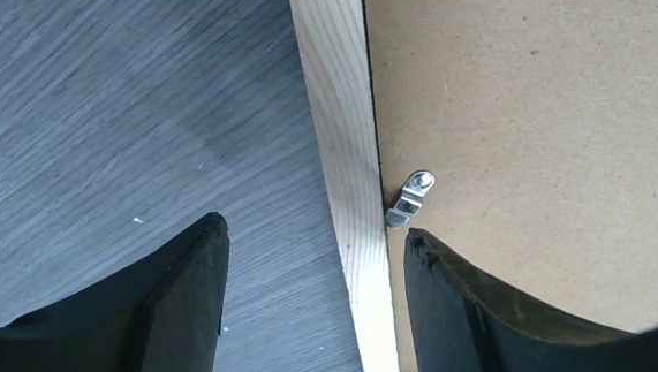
> Estimate how far from the lens the surface at (8, 43) is. Answer in cm. Number only.
13.1
> From the camera, how far is the surface at (347, 80)? Answer in cm. Number only.
11.6
> Which is the more distant of the surface at (361, 108) and the surface at (349, 267)?
surface at (349, 267)
> For the log: distance between the surface at (32, 122) and the surface at (361, 108)? Answer in cm. Number only.
10.1
